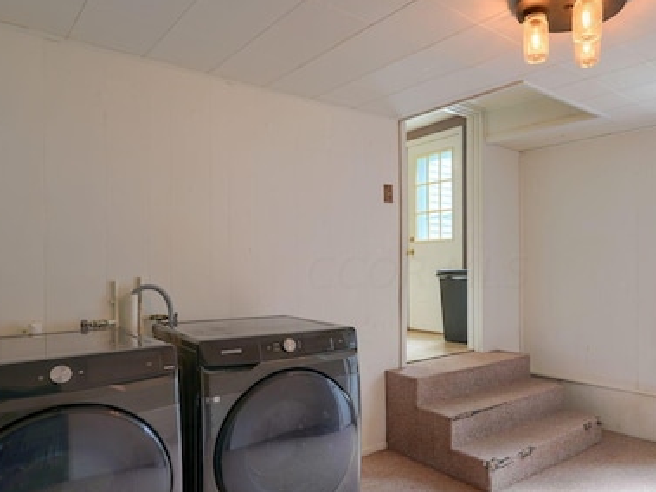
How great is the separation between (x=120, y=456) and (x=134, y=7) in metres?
1.64

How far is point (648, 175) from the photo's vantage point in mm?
3389

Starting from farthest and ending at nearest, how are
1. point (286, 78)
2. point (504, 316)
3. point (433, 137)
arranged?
point (433, 137)
point (504, 316)
point (286, 78)

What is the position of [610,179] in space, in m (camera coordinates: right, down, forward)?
(2.18, -0.52, 3.63)

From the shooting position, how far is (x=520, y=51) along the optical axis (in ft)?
7.59

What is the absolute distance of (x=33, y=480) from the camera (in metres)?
1.61

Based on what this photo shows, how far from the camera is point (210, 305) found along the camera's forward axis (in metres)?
2.80

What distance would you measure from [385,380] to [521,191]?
213cm

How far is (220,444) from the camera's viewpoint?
6.40 feet

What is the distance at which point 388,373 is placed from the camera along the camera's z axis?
3.37m

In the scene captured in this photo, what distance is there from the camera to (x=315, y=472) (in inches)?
83.1

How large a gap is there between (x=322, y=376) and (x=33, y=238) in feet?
4.48

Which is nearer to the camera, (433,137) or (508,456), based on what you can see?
(508,456)

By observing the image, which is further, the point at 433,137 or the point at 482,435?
the point at 433,137

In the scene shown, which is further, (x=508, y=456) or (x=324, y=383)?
(x=508, y=456)

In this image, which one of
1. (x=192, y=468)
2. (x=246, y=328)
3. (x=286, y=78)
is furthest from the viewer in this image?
(x=286, y=78)

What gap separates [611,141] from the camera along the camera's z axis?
3634mm

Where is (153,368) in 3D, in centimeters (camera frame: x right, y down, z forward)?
(-57, 41, 181)

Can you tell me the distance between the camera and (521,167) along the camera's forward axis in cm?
431

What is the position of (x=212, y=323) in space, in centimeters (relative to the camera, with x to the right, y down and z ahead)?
(-54, 38, 258)

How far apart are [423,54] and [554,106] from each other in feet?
5.58

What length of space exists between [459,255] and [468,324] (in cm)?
88

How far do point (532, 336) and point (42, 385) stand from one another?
364 centimetres
